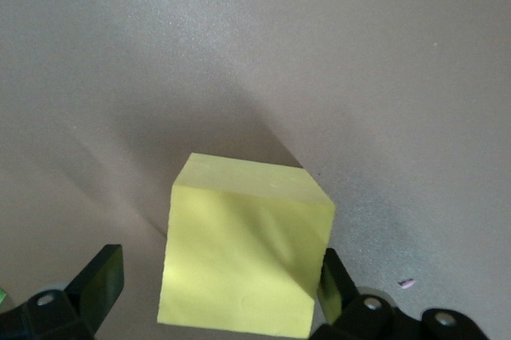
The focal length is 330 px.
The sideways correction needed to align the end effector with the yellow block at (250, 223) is 0.014 metres to the right.
